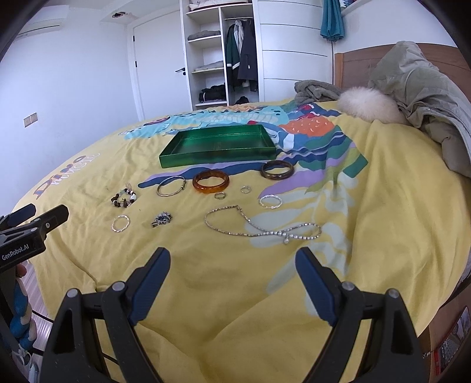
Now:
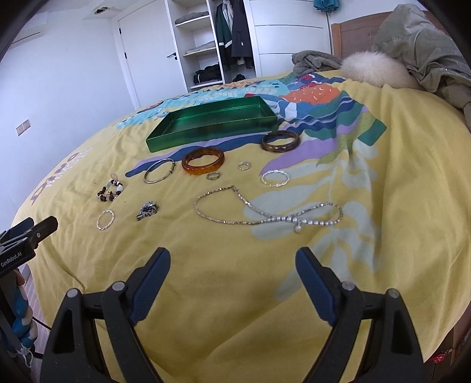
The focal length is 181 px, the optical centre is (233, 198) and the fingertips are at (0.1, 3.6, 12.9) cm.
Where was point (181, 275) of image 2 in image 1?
[193, 272]
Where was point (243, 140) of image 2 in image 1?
[245, 166]
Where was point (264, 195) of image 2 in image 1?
[261, 214]
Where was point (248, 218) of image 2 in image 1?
[248, 231]
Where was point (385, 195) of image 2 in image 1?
[358, 218]
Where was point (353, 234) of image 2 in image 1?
[328, 247]
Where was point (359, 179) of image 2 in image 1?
[339, 205]
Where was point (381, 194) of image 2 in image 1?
[355, 217]
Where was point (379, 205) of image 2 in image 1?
[353, 226]
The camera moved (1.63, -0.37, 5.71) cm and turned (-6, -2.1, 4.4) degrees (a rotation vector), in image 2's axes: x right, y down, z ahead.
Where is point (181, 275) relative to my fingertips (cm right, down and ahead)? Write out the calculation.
Same point in image 1: (193, 272)
Lens distortion: too large to triangulate
Depth ≈ 16.5 cm
Right of the camera ≈ -5.2 cm
Down from the camera ≈ 7.7 cm
Offset = (right, down, depth) - fingertips = (-5.2, 7.7, 16.5) - (0.1, 3.6, 12.9) = (-5.3, 4.1, 3.6) cm
Between the fingers? no
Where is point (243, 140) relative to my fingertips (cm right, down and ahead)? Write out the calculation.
Same point in image 1: (245, 166)
Lens distortion: small
With the camera's turn undone = (245, 166) rotated by (6, 2.1, -4.4) degrees = (249, 145)
Disparity in x = 249 - 243 = 6 px, too small to triangulate
Depth ≈ 34.6 cm
Right of the camera ≈ 2.0 cm
Down from the camera ≈ -11.5 cm
Offset = (right, down, depth) - fingertips = (2.0, -11.5, 34.6) - (0.1, 3.6, 12.9) = (1.9, -15.1, 21.7) cm
Between the fingers? no
